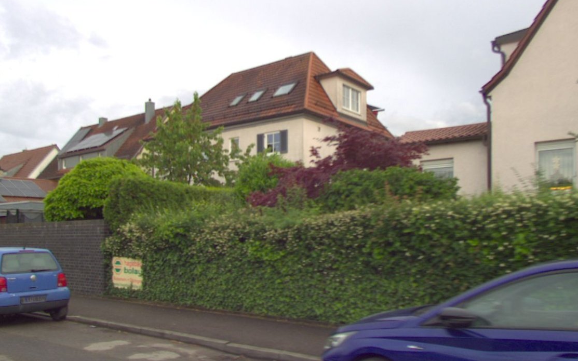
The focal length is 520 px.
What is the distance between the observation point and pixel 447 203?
939 centimetres

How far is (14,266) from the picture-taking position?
9.24m

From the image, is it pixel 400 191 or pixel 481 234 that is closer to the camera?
pixel 481 234

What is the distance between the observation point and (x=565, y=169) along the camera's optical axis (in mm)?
14642

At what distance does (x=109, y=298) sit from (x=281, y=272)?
5.26 metres

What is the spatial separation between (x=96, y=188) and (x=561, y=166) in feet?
42.9

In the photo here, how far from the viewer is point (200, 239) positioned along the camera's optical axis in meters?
10.4

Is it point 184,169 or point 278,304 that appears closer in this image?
point 278,304

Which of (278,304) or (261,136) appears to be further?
(261,136)

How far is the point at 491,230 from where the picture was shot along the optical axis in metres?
7.16

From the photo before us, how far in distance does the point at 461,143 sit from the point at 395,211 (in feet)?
29.6

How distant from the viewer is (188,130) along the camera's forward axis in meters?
24.3

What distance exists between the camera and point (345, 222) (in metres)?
8.54

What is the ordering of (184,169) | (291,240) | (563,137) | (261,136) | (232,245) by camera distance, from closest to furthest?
(291,240) < (232,245) < (563,137) < (184,169) < (261,136)

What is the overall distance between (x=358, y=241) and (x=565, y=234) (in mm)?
2889

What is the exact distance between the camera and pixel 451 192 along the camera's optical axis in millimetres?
9276

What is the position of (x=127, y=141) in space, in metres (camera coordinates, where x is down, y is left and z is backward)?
(-3.16, 13.40, -42.32)

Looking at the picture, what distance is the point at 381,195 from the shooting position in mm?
8684

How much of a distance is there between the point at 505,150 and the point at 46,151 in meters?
53.2

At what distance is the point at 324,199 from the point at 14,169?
54561 mm

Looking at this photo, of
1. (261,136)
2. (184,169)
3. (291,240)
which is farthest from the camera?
(261,136)

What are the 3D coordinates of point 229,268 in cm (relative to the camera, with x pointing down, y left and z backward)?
(165, 115, -984)

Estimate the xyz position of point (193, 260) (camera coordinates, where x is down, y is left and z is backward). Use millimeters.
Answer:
(1607, 1988, -10512)
